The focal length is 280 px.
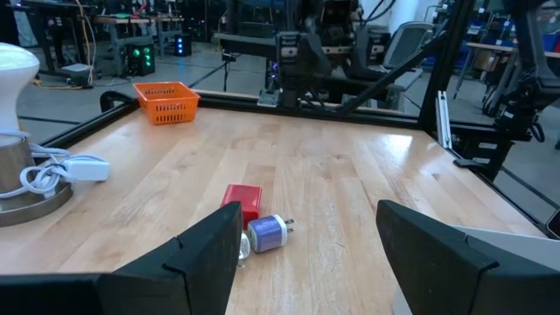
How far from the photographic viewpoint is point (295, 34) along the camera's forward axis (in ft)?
1.417

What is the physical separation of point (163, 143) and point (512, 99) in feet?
2.888

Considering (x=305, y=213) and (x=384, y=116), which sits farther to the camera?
(x=384, y=116)

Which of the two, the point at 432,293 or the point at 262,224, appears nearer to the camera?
the point at 432,293

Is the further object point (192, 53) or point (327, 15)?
point (192, 53)

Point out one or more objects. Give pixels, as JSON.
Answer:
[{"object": "red block", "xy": [242, 197]}]

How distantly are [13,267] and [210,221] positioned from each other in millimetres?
293

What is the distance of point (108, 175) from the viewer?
407 mm

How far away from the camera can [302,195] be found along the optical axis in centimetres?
41.2

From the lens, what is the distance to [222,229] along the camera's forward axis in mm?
81

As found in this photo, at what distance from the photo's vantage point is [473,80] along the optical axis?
5.174 metres

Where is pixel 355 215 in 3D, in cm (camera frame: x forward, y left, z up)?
(38.2, -9.9, -7.4)

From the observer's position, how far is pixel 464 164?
0.562 metres

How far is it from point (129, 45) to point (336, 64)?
15.044 feet

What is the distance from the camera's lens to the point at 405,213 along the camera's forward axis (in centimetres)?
9.0

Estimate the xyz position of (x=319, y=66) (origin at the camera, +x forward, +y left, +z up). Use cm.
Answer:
(41.1, -5.4, 13.7)

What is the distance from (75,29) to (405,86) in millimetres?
4281

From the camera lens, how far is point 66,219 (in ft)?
1.048
